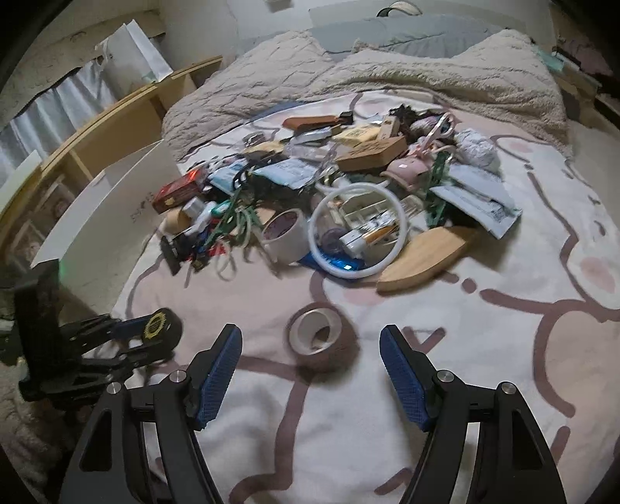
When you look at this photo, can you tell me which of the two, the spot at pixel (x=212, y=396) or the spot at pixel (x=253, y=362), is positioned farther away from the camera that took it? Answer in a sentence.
The more distant is the spot at pixel (x=253, y=362).

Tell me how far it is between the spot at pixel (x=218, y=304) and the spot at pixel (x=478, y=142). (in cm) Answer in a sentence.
They're about 33.3 cm apart.

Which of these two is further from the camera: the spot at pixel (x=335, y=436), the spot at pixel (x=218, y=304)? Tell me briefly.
The spot at pixel (x=218, y=304).

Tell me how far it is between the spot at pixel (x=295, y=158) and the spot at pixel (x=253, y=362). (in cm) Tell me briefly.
About 23.1 cm apart.

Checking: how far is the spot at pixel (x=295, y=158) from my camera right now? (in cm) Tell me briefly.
Close to 27.1 cm.

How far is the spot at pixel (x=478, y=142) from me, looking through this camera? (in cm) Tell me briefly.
Roughly 19.9 cm from the viewpoint.

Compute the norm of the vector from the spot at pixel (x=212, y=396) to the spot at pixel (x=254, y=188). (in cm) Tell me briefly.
About 22.8 cm, straight-line.

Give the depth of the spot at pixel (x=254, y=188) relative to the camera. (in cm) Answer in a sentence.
Its depth is about 25.5 cm.

